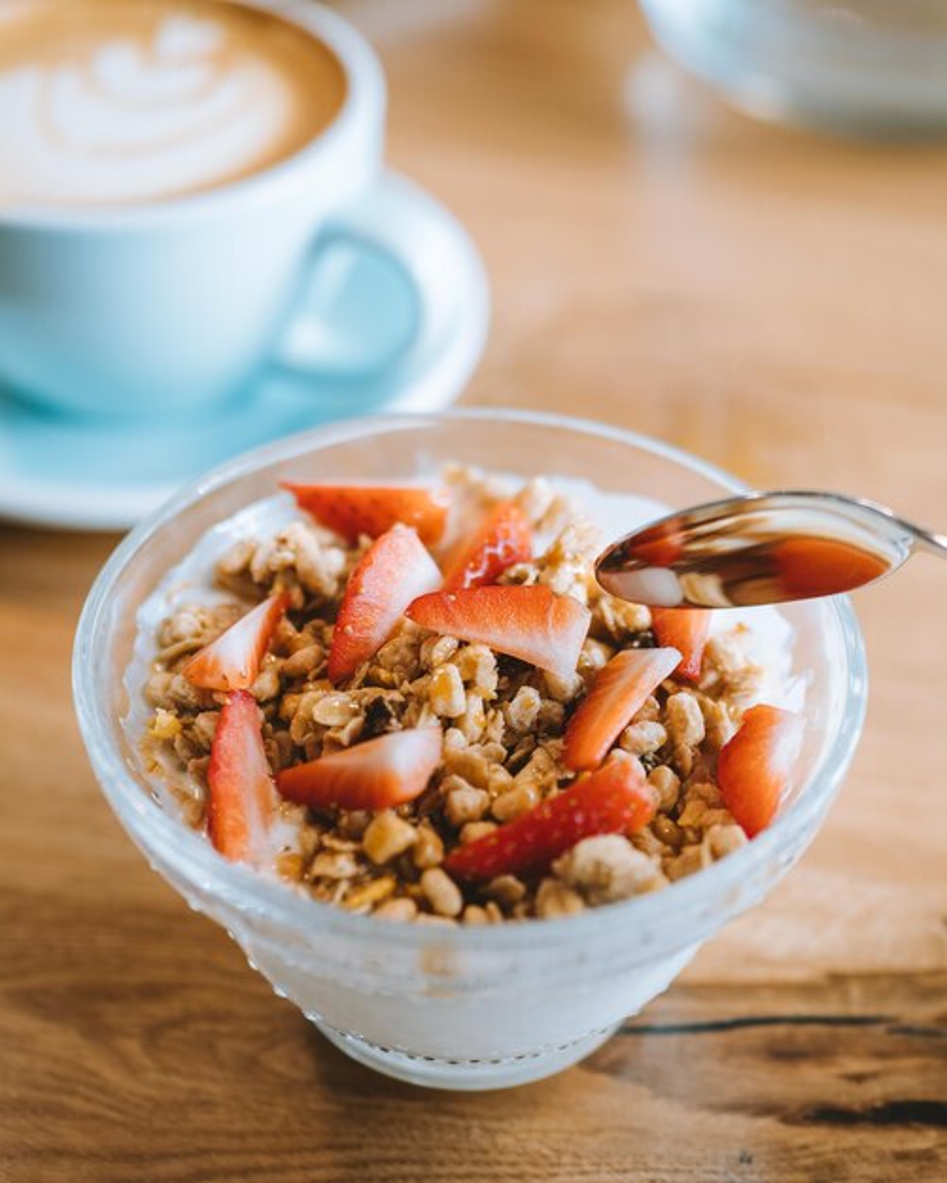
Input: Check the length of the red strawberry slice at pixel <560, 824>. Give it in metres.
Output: 0.033 metres
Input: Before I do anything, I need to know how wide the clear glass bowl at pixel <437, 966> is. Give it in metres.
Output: 0.107 metres
